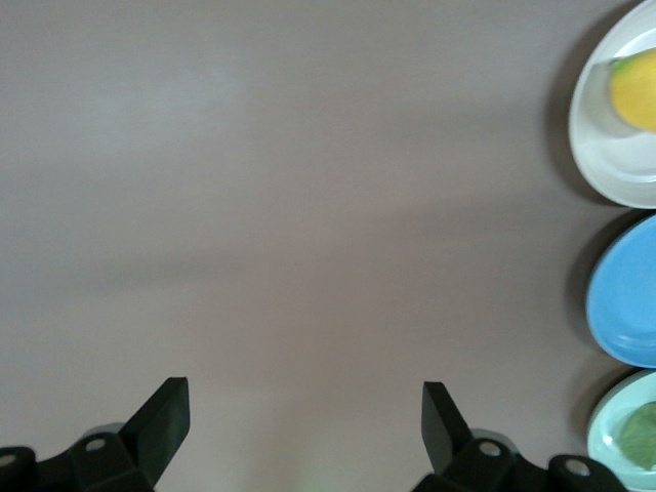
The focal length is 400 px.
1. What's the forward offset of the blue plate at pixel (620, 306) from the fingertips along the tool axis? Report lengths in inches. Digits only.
11
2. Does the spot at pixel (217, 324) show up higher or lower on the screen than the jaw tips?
higher
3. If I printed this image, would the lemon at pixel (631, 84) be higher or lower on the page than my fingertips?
higher
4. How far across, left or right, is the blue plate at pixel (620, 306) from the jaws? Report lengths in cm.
right: 33
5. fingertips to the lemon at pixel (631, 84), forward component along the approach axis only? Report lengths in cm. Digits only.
19
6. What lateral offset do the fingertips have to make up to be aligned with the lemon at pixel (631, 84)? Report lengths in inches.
right: 10
